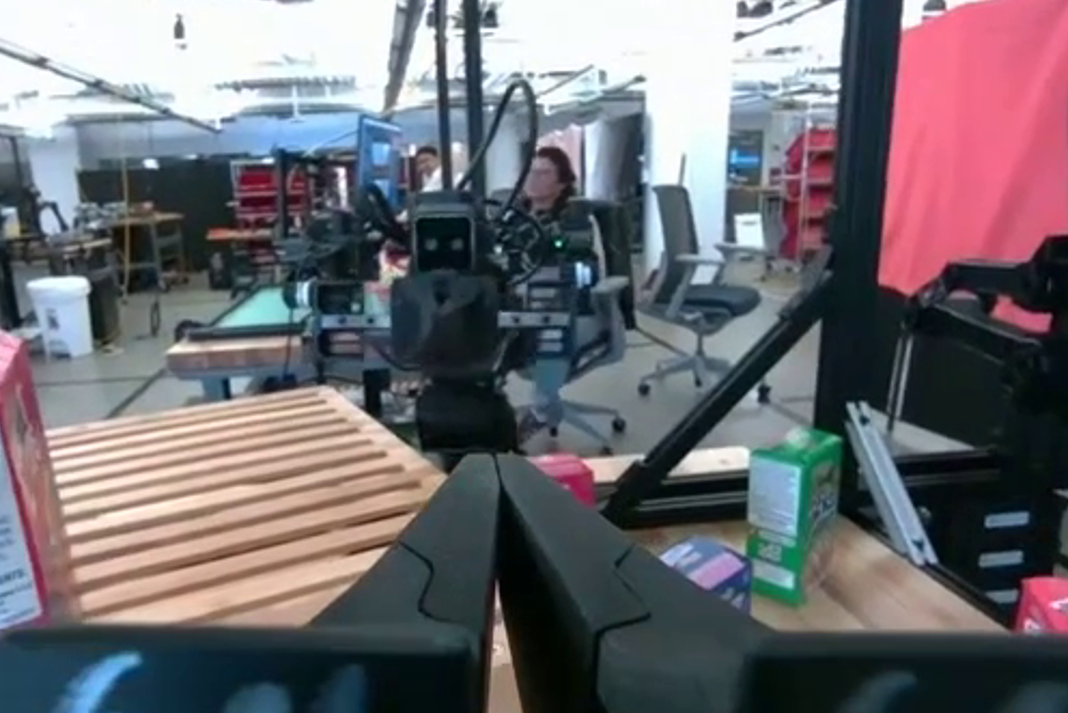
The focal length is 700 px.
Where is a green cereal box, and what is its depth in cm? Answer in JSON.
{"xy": [793, 468], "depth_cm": 51.2}
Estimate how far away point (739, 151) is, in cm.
521.5
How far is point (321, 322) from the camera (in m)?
1.654
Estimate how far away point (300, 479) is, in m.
0.404
